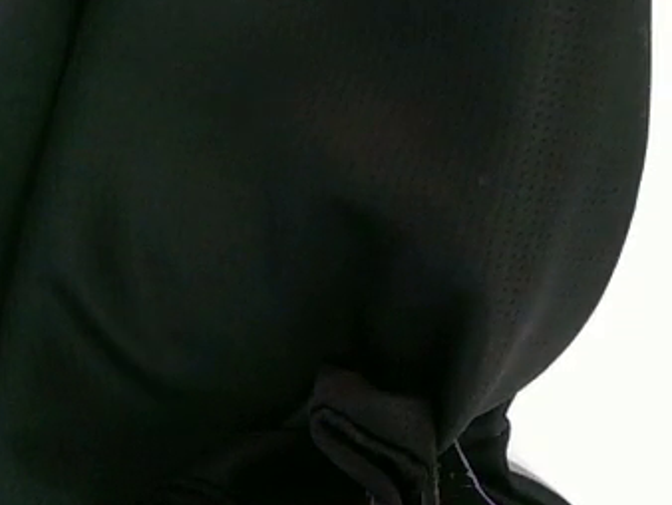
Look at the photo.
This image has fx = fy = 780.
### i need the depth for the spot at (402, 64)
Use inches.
4.6

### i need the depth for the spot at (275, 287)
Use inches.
5.0

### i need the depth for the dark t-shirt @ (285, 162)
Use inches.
4.8

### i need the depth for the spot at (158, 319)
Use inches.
5.2

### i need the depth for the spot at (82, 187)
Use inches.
5.2

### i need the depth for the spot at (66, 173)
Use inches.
5.2

